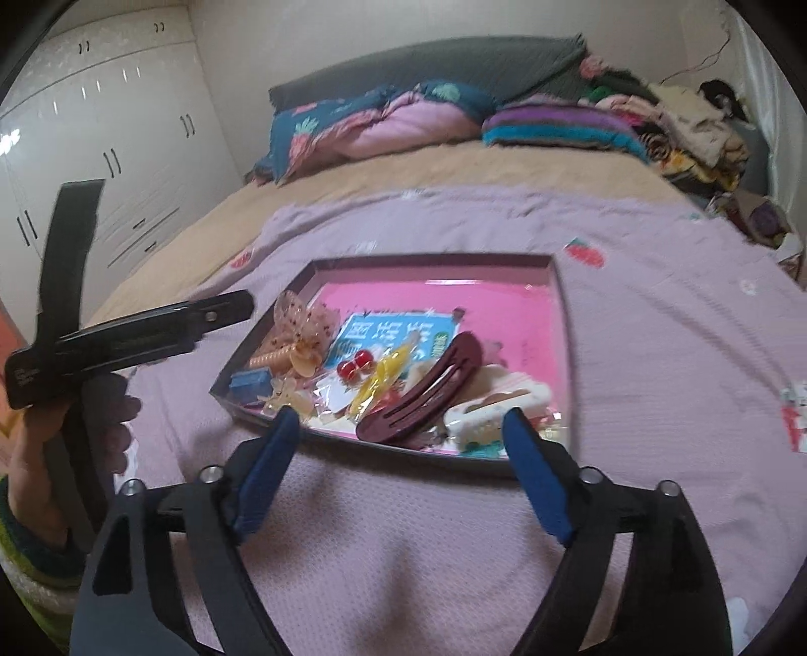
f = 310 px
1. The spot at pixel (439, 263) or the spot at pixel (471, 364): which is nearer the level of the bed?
spot at pixel (439, 263)
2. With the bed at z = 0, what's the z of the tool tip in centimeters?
9.0
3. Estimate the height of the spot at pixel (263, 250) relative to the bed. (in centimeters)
2.1
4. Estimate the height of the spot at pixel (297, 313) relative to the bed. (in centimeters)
3.0
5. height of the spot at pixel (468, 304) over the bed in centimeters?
0.0
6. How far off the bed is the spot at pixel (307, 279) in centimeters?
2.2
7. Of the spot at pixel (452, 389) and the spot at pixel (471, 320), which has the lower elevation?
spot at pixel (471, 320)
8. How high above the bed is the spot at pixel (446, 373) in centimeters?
3.3
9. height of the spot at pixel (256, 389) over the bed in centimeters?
2.2
